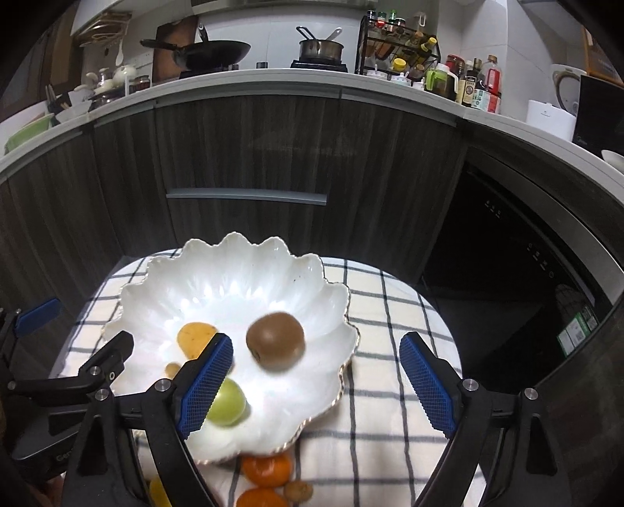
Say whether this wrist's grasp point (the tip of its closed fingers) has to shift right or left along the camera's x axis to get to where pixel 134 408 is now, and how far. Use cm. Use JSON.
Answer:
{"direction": "left", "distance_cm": 6.5}

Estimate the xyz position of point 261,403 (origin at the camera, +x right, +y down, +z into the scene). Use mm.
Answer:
(-57, 141, 218)

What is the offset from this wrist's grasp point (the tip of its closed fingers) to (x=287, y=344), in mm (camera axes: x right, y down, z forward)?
(-30, 39, 102)

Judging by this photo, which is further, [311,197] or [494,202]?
[311,197]

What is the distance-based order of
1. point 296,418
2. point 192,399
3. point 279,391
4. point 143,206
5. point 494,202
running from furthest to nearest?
point 143,206 → point 494,202 → point 279,391 → point 296,418 → point 192,399

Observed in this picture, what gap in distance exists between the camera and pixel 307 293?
1.002 ft

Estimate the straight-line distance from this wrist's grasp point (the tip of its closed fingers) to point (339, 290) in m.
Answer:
0.14

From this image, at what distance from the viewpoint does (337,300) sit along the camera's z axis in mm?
269

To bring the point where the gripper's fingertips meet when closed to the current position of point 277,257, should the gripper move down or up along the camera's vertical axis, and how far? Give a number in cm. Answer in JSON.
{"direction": "up", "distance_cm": 5.2}

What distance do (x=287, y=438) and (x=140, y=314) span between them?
232mm

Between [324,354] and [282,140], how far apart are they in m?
0.61

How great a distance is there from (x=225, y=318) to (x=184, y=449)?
268 mm

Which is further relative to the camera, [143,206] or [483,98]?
[143,206]

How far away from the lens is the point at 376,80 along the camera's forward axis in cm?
47.4

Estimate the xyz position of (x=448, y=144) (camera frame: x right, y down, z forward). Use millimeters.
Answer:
(406, -381, 584)

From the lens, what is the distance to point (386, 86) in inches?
18.99

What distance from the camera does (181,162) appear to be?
0.66 meters

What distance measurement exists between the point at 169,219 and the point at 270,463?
0.92 m

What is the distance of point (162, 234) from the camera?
84.8cm

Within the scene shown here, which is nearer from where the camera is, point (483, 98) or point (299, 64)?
point (483, 98)

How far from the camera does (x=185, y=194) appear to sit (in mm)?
733

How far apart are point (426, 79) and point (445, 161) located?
12.75 inches

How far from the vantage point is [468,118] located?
47.8 cm

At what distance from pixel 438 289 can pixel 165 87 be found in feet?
3.63

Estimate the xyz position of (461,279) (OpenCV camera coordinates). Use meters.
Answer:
(0.424, 0.033, 0.610)

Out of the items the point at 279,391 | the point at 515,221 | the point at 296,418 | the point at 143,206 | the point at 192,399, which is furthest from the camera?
the point at 143,206

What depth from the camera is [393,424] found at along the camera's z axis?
0.697ft
